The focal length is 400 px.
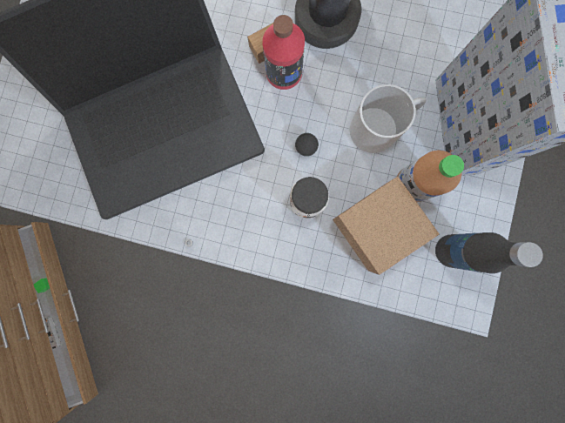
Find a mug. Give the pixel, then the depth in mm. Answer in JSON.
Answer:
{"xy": [383, 117], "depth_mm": 744}

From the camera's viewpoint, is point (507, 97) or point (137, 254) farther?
point (137, 254)

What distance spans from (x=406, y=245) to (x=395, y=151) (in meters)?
0.196

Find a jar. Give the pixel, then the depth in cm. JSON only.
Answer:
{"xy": [308, 198], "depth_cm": 63.6}

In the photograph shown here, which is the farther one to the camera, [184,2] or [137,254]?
[137,254]

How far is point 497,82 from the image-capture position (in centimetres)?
54.7

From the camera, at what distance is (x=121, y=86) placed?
74.0 centimetres

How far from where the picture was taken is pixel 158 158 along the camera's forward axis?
0.736 meters

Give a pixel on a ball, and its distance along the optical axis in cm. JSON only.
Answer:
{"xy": [306, 144], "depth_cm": 70.3}

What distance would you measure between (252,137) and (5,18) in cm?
42.2

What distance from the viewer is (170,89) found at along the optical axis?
74.5cm

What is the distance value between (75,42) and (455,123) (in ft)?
2.140

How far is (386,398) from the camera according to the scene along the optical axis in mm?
1530

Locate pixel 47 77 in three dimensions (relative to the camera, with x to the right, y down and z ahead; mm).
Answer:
(-410, -233, 671)

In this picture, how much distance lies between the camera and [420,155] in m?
0.742

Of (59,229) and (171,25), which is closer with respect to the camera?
(171,25)

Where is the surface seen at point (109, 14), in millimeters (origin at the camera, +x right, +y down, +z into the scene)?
(-279, -318, 622)

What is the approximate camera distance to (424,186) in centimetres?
61.4

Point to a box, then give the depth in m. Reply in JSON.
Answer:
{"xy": [525, 77], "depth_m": 0.487}

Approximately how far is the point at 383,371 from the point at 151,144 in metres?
1.258

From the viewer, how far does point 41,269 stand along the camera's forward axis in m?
1.575
